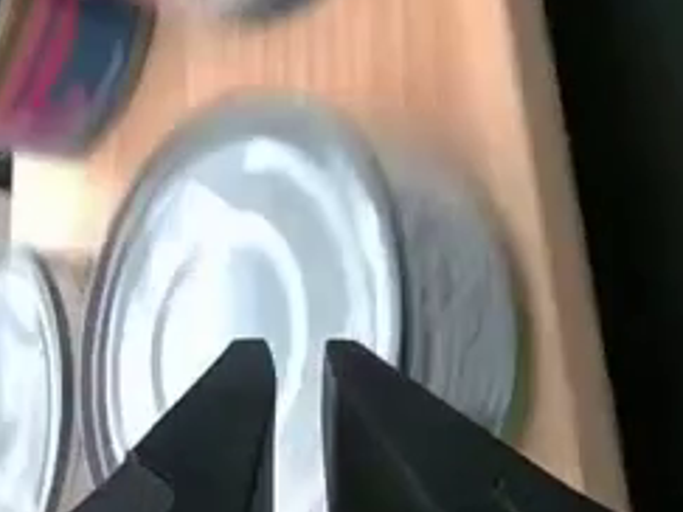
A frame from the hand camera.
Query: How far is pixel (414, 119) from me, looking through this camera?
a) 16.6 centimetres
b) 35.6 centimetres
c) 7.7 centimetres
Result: a)
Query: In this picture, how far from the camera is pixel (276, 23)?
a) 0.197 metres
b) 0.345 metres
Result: a)
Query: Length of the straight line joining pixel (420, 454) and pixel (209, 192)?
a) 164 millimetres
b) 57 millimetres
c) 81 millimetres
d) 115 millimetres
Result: c)
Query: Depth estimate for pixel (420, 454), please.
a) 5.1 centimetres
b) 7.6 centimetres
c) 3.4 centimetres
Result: b)
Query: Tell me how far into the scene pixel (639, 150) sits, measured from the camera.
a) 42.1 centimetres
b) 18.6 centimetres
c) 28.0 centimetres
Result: b)
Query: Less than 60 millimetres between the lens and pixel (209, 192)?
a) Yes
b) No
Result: b)
